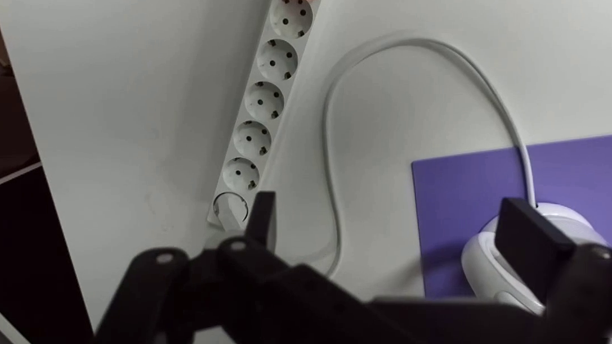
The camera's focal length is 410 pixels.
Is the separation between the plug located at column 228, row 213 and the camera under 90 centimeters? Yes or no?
yes
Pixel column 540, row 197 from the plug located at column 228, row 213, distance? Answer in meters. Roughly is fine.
0.34 meters
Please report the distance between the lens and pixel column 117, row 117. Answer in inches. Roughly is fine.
19 inches
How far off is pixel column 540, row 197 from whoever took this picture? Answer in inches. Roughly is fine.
17 inches
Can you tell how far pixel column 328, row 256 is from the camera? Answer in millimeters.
500 millimeters
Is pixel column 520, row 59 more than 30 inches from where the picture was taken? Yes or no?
no
